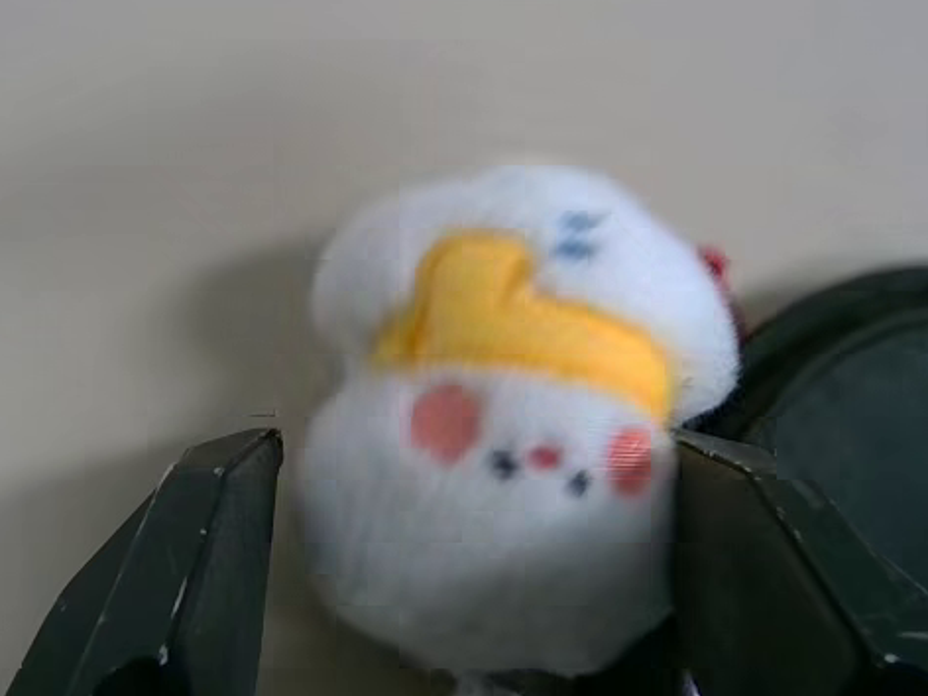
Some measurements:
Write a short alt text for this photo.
A white plush toy with a face and a yellow band sits upside down between two dark gripper jaws.
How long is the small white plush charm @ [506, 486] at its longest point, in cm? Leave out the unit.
6.4
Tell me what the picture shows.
A close-up shows a soft white toy with round cheeks and a yellow scarf-like band between a gripper's jaws, with a dark rounded object to the right on a pale surface.
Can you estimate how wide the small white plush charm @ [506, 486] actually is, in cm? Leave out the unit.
4.3
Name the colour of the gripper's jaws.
The jaws are black or very dark grey.
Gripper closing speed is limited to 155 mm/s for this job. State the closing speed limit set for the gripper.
155 mm/s
